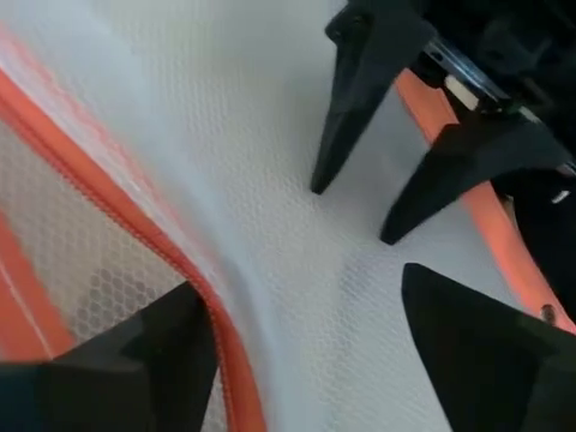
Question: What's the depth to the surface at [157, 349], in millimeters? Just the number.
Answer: 60

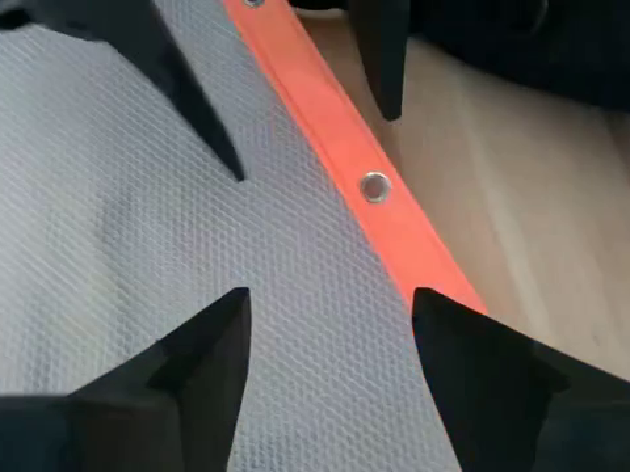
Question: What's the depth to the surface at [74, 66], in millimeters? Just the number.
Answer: 198

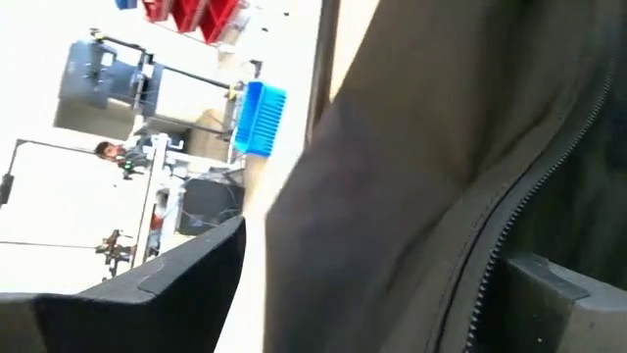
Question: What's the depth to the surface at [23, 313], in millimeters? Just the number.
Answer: 35

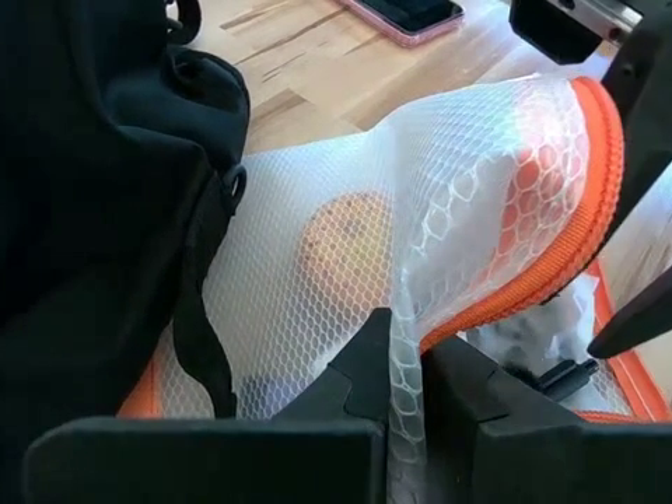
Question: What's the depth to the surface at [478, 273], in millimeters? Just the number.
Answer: 77

